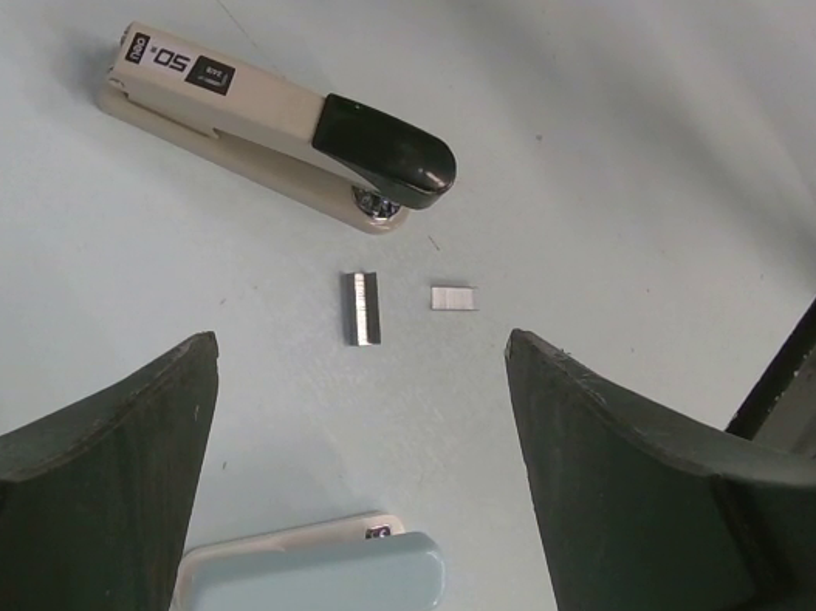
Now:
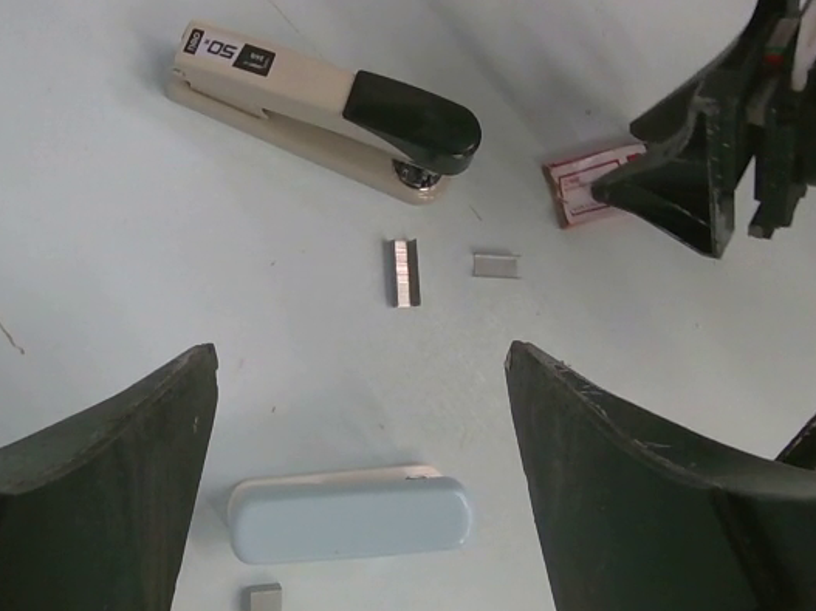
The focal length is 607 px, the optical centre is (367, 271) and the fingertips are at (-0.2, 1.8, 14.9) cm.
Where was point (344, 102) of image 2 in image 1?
[313, 130]
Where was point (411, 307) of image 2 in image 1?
[370, 344]
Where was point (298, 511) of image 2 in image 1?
[262, 590]
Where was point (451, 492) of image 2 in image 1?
[424, 552]
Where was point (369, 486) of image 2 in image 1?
[338, 552]
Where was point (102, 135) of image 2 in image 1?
[17, 150]
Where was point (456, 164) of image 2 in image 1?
[425, 199]
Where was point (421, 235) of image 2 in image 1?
[380, 268]
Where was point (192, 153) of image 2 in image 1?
[127, 174]
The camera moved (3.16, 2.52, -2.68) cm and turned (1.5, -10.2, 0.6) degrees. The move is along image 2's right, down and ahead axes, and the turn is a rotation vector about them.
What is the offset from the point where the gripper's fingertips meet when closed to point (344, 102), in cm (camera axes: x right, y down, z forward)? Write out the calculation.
In image 1: (313, 130)
Lens distortion: small
With the camera's turn undone = (313, 130) rotated by (-1.5, 10.2, -0.6) degrees = (420, 147)
Shift in x = 420 - 344 = 76 px
Pixels from centre = 420 - 367 = 53 px
Depth = (focal length × move right - pixels from centre × move ahead) / shift = (607 × 3.16 - 53 × (-2.68)) / 76 = (1918.12 - (-142.04)) / 76 = 2060.16 / 76 = 27.1 cm
Right of the camera = (x - centre x) × depth / focal length = (344 - 367) × 27.1 / 607 = -1.0 cm
Down from the camera = (y - centre y) × depth / focal length = (102 - 271) × 27.1 / 607 = -7.5 cm
From the fingertips = (right, down, depth) - fingertips = (-1.0, -7.5, 27.1) - (-0.2, 1.8, 14.9) = (-0.8, -9.3, 12.2) cm
Would the fingertips close on that exact spot? no
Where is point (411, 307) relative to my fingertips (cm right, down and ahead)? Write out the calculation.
In image 1: (370, 344)
Lens distortion: small
With the camera's turn undone = (370, 344) rotated by (-1.5, 10.2, -0.6) degrees = (480, 361)
Shift in x = 480 - 411 = 69 px
Pixels from centre = 480 - 367 = 113 px
Depth = (focal length × move right - pixels from centre × move ahead) / shift = (607 × 3.16 - 113 × (-2.68)) / 69 = (1918.12 - (-302.84)) / 69 = 2220.96 / 69 = 32.2 cm
Right of the camera = (x - centre x) × depth / focal length = (411 - 367) × 32.2 / 607 = 2.3 cm
Down from the camera = (y - centre y) × depth / focal length = (307 - 271) × 32.2 / 607 = 1.9 cm
From the fingertips = (right, down, depth) - fingertips = (2.3, 1.9, 32.2) - (-0.2, 1.8, 14.9) = (2.5, 0.1, 17.3) cm
Would the fingertips close on that exact spot? no
